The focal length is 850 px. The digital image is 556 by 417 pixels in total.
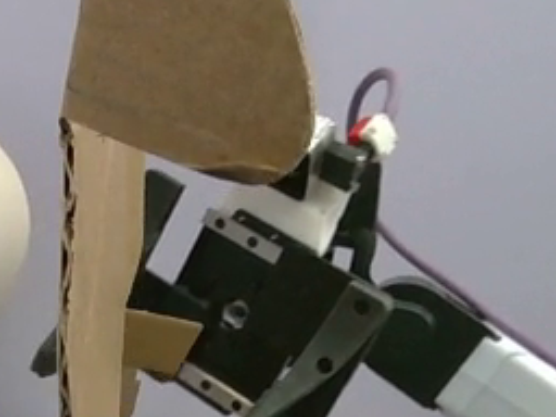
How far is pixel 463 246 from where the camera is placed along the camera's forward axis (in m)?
0.798

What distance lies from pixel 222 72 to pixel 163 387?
2.485 feet

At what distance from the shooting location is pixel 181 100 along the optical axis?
0.338ft

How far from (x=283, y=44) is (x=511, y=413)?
16.45 inches

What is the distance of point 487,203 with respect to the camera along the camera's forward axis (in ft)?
2.603

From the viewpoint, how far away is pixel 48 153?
0.828 metres

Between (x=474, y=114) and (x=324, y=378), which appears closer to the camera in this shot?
(x=324, y=378)

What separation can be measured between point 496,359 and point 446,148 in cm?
34.0

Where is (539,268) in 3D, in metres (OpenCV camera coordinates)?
(0.227, 0.055, 0.793)

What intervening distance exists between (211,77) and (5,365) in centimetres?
80.4

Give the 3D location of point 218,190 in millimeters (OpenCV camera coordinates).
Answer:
(-57, -17, 811)

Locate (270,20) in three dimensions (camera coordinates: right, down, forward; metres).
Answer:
(-0.001, -0.021, 0.103)

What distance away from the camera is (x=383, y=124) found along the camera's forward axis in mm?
455

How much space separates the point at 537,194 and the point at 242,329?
42.9 cm

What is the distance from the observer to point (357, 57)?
795 mm

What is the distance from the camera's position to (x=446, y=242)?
2.621ft

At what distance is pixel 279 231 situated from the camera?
44.2cm

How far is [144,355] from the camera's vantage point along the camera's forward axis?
1.452 ft

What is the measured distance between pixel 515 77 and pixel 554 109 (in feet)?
0.140
